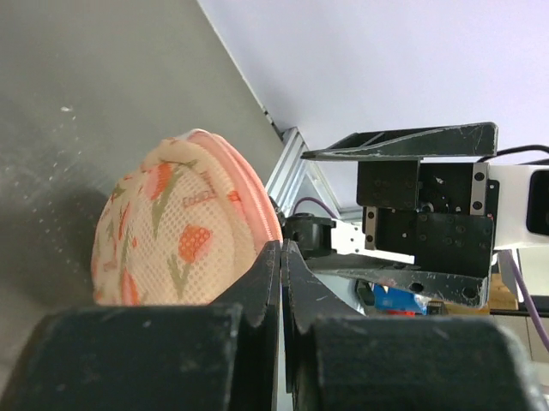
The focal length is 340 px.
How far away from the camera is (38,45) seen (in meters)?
0.357

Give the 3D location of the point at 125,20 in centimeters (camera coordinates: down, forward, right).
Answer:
(-25.3, 45.0, -20.8)

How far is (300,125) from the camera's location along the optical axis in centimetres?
78.4

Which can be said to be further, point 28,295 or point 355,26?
point 355,26

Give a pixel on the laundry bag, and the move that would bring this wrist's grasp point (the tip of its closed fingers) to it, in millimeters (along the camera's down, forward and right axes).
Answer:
(180, 232), offset (-5, 34, -55)

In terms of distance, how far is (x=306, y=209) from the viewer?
795 mm

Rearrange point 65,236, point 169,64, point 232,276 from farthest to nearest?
point 169,64 > point 65,236 > point 232,276

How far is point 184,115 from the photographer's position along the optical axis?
0.518 metres

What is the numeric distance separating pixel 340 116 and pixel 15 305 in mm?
641

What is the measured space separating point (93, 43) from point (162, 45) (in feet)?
0.361

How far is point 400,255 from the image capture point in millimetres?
273

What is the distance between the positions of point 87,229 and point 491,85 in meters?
0.675

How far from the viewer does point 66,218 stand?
0.360 meters

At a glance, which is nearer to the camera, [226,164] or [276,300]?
[276,300]

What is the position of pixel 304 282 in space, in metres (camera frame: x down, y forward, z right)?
(0.022, 0.094, 0.007)

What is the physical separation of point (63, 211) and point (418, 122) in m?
0.642

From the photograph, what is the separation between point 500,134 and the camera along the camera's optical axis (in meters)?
0.658

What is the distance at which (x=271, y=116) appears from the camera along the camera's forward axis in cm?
78.2
